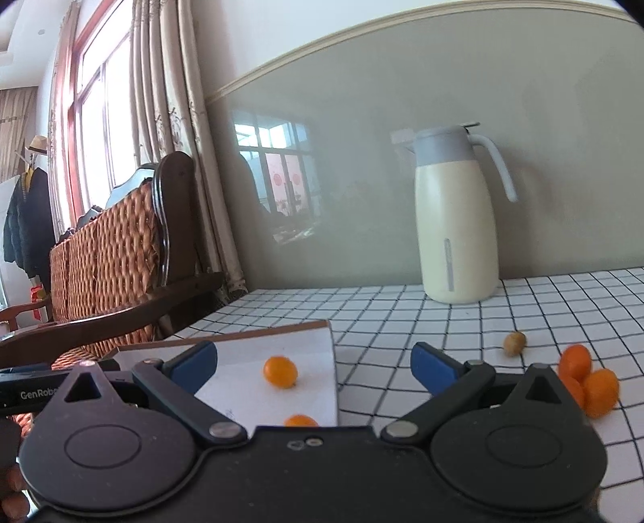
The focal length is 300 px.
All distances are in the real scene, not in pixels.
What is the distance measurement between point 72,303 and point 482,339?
5.041 feet

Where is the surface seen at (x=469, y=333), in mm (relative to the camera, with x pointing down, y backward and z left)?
(75, -337, -192)

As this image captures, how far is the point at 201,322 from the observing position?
22.43 inches

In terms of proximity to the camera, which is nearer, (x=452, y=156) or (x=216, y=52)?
(x=452, y=156)

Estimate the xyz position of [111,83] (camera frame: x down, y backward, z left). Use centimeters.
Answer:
(-102.3, -108.9, 109.7)

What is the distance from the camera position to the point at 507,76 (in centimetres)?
38.1

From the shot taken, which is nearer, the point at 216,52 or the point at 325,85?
the point at 325,85

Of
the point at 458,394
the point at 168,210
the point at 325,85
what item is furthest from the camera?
the point at 168,210

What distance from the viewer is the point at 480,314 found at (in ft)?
1.228

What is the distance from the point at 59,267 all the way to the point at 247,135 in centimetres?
140.2

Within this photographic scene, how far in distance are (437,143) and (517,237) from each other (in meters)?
0.242

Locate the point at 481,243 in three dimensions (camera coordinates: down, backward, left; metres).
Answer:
(-0.044, -0.392, -0.243)

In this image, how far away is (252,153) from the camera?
69.0cm

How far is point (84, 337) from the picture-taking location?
40.7 centimetres

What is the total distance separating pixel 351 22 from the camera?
48.9 cm

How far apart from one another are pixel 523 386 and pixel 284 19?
33.51 inches

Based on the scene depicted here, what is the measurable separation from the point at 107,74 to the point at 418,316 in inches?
74.58

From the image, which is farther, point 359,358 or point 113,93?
point 113,93

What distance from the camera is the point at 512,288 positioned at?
0.423m

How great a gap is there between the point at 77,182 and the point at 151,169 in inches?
53.88

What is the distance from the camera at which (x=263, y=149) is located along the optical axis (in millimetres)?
673

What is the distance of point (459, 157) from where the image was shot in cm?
37.5

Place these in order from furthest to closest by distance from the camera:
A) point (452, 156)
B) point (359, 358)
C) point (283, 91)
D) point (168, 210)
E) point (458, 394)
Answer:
point (168, 210)
point (283, 91)
point (452, 156)
point (359, 358)
point (458, 394)
